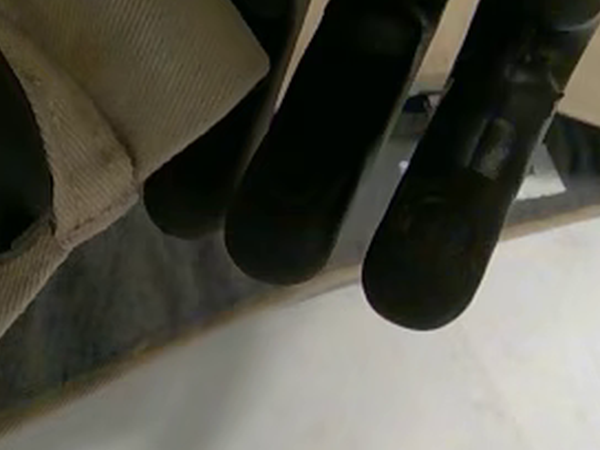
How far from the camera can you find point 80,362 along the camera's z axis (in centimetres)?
16.7

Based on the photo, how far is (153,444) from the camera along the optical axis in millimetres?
169

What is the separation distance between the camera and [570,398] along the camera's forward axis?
25.7 cm

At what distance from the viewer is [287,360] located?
0.199 metres

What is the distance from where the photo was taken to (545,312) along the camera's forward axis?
267 mm

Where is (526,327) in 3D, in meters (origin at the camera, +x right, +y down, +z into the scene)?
(0.063, 0.030, 0.258)

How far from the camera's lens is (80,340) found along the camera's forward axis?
0.169 m

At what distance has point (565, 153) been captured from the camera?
0.304 metres

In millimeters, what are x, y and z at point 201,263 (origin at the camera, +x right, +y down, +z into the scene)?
(-22, 9, 196)

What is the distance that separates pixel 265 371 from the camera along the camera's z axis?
0.194 m

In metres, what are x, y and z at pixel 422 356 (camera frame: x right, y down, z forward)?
(0.030, 0.034, 0.228)

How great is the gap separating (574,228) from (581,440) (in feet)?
0.239

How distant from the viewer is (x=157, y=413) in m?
0.173
